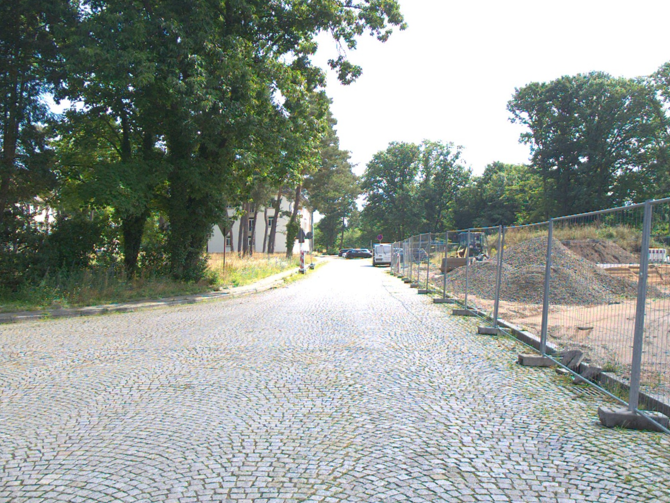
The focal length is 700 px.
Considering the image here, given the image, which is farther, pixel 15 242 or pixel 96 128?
pixel 96 128

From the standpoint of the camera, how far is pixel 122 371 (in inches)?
350

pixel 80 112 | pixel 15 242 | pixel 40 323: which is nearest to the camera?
pixel 40 323

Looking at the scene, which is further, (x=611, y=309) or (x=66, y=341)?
(x=611, y=309)

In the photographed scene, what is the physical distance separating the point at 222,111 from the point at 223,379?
1643 cm

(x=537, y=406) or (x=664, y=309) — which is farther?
(x=664, y=309)

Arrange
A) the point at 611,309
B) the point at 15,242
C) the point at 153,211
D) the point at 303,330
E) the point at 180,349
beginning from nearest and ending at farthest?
1. the point at 180,349
2. the point at 303,330
3. the point at 611,309
4. the point at 15,242
5. the point at 153,211

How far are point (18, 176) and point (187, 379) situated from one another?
1698 cm

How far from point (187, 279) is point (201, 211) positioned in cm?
296

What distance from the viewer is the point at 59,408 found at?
7097 mm

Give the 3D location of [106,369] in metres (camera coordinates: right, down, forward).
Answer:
(-3.00, 1.47, 9.16)

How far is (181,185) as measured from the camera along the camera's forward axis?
2597 centimetres

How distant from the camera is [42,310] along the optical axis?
19.1m

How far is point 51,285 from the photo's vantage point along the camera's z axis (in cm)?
2182

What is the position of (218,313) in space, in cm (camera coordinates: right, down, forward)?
(-297, 150, 1785)

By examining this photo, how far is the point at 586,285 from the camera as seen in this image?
24.5 meters

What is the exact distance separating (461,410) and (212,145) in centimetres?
1853

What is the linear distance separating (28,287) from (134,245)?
7767 millimetres

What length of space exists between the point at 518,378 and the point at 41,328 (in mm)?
10928

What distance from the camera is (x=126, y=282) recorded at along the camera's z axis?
23.9 m

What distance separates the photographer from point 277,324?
14.8 m

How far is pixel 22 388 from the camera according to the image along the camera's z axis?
8.16m

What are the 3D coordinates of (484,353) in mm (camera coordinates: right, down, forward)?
(2301, 1494, 10918)
